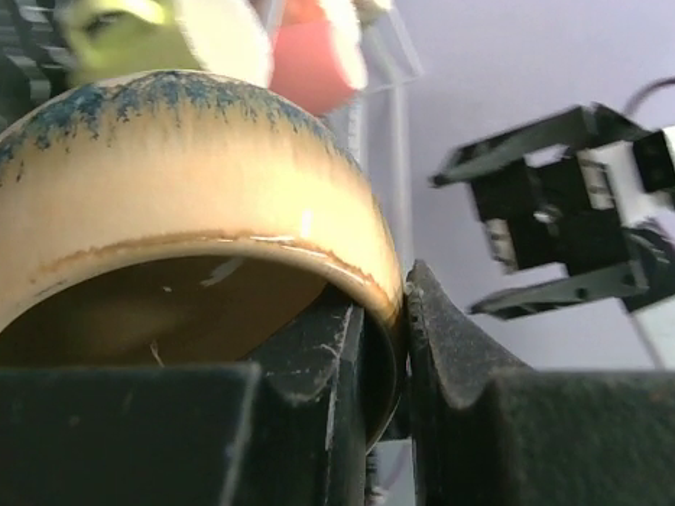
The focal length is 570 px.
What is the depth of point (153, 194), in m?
0.088
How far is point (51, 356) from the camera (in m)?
0.132
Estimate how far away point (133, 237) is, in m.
0.085
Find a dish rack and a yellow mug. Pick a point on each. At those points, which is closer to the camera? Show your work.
Dish rack: at (388, 48), depth ≈ 76.6 cm
Yellow mug: at (195, 23), depth ≈ 33.2 cm
Comparison: 33.2 < 76.6
Closer to the camera: yellow mug
